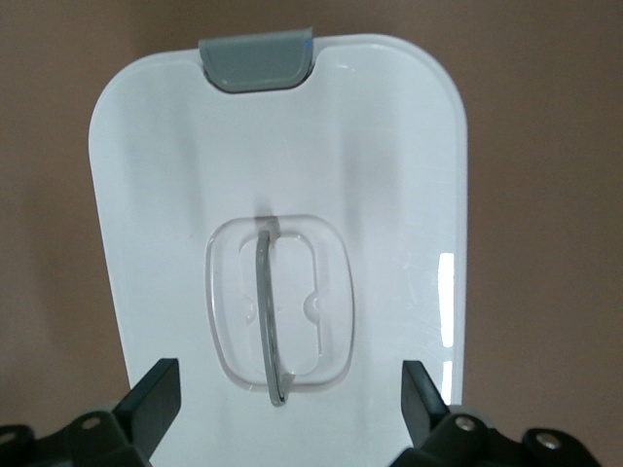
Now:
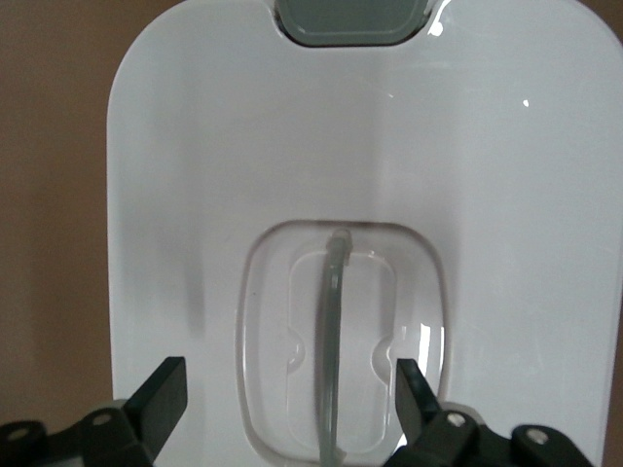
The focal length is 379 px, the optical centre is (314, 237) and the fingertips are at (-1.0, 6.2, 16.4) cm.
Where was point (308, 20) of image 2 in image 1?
[228, 74]
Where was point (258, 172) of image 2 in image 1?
[207, 186]
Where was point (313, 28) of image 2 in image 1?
[233, 80]
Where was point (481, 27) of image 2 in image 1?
[349, 72]
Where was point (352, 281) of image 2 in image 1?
[283, 256]
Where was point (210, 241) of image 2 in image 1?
[179, 238]
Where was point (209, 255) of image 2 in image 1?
[180, 248]
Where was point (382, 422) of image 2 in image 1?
[315, 352]
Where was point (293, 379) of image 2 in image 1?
[251, 329]
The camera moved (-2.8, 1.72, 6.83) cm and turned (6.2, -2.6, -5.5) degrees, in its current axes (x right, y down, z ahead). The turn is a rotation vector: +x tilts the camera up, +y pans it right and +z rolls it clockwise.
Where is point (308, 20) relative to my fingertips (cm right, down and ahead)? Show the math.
In image 1: (228, 74)
Lens distortion: small
With the camera's turn undone = (228, 74) rotated by (-6.2, 2.6, 5.5) degrees = (262, 115)
Disparity in y = 115 − 20 = 95 px
Pixels from centre = 115 − 237 = -122 px
Depth = (focal length × move down − pixels from centre × move ahead) ÷ disparity = (379 × 1.72 − (-122) × 6.83) ÷ 95 = (651.88 − (-833.26)) ÷ 95 = 1485.14 ÷ 95 = 15.6 cm
Right of the camera = (x − centre x) × depth ÷ focal length = (308 − 314) × 15.6 ÷ 379 = -0.2 cm
Down from the camera = (y − centre y) × depth ÷ focal length = (20 − 237) × 15.6 ÷ 379 = -8.9 cm
From the fingertips = (right, down, depth) − fingertips = (-0.2, -8.9, 15.6) − (-1.0, 6.2, 16.4) = (0.8, -15.1, -0.8) cm
Between the fingers? no
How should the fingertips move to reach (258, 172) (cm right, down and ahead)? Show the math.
In image 1: (207, 186)
Lens distortion: small
With the camera's turn undone = (207, 186) rotated by (-6.2, 2.6, 5.5) degrees = (230, 219)
Disparity in y = 219 − 172 = 47 px
Pixels from centre = 219 − 237 = -18 px
Depth = (focal length × move down − pixels from centre × move ahead) ÷ disparity = (379 × 1.72 − (-18) × 6.83) ÷ 47 = (651.88 − (-122.94)) ÷ 47 = 774.82 ÷ 47 = 16.5 cm
Right of the camera = (x − centre x) × depth ÷ focal length = (258 − 314) × 16.5 ÷ 379 = -2.4 cm
Down from the camera = (y − centre y) × depth ÷ focal length = (172 − 237) × 16.5 ÷ 379 = -2.8 cm
From the fingertips = (right, down, depth) − fingertips = (-2.4, -2.8, 16.5) − (-1.0, 6.2, 16.4) = (-1.4, -9.0, 0.1) cm
Between the fingers? no
